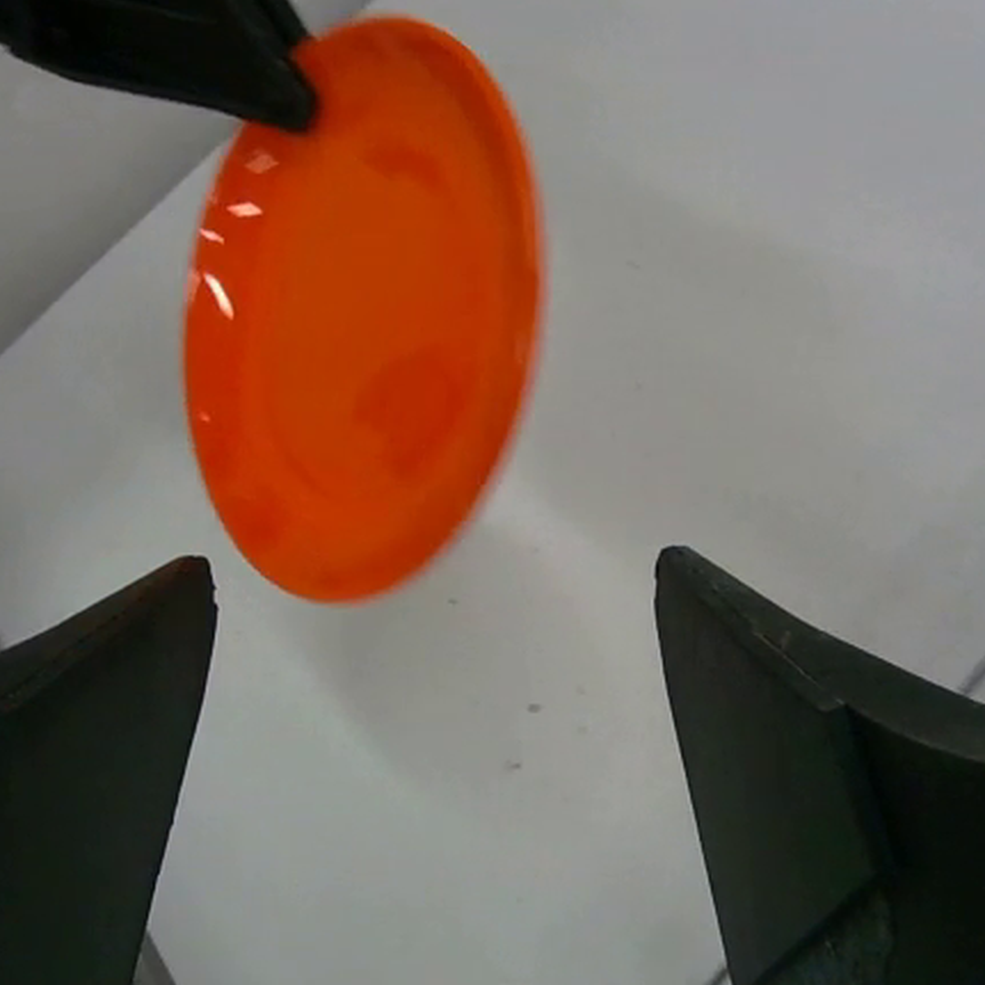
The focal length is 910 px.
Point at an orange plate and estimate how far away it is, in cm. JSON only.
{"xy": [362, 286], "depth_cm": 24.2}
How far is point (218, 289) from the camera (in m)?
0.28
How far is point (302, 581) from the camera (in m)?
0.23
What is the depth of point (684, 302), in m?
0.48
